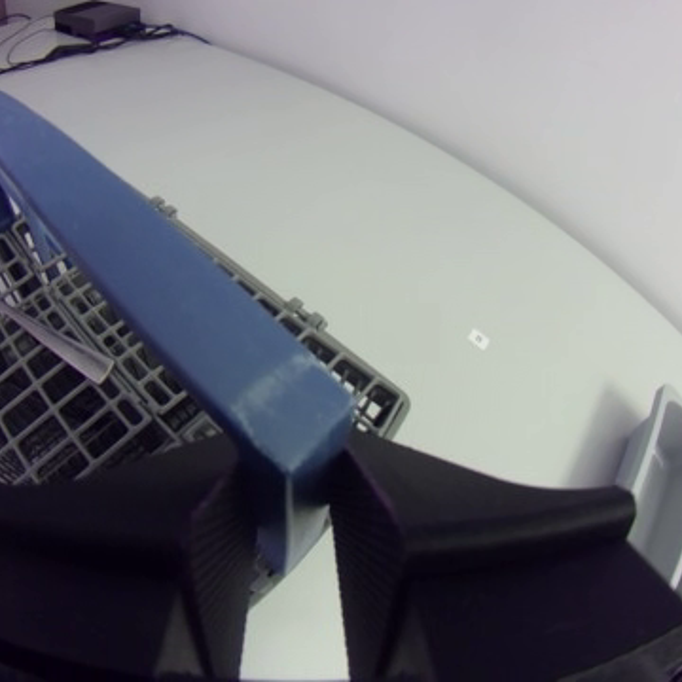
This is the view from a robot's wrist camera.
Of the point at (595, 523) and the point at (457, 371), the point at (595, 523) is higher.
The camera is 26.8 centimeters above the work surface.
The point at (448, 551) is 22.7 centimeters above the work surface.
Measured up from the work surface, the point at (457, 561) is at 22.5 centimeters.
